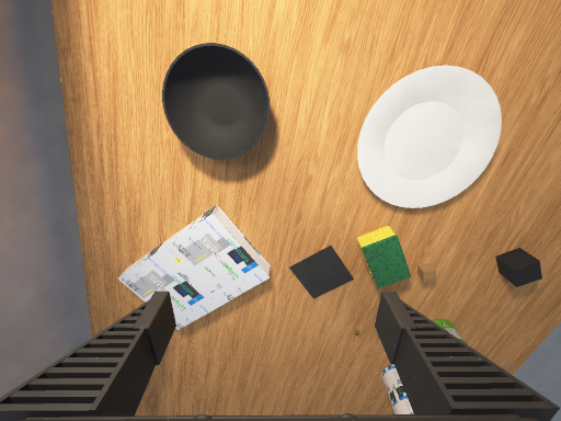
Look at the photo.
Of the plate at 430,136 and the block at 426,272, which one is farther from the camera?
the block
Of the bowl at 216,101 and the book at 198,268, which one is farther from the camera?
the book
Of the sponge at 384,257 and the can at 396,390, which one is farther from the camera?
the can
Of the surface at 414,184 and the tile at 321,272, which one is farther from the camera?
the tile at 321,272
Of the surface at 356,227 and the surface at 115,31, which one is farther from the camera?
the surface at 356,227
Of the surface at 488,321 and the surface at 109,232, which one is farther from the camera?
the surface at 488,321
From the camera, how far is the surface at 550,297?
20.8in
